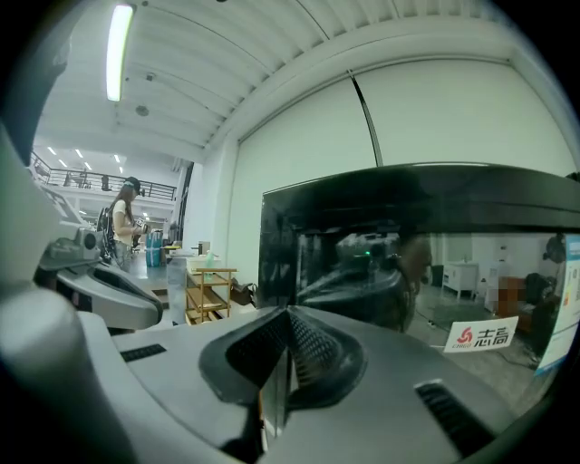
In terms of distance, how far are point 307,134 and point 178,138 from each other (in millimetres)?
2352

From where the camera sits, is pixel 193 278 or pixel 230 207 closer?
pixel 193 278

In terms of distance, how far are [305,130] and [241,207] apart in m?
1.042

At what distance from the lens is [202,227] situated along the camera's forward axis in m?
1.827

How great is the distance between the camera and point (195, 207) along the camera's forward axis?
7.225ft

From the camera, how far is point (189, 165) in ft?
12.992

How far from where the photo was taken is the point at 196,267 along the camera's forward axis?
1.140m

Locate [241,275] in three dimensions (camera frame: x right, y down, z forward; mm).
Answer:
(-536, 454, 1429)

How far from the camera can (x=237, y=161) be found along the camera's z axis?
1724 mm

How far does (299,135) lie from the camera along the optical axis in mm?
1068

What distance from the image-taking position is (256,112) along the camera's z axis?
1.319 metres

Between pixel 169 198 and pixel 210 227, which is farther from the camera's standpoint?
pixel 169 198

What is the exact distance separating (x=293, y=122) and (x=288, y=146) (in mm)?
291

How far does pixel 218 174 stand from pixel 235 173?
22.1 centimetres

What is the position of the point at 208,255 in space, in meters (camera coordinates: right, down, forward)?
(-0.737, 0.185, 1.132)

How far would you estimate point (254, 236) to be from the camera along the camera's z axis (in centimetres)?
132.4

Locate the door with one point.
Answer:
(425,262)

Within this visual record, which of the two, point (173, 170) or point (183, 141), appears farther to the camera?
point (173, 170)
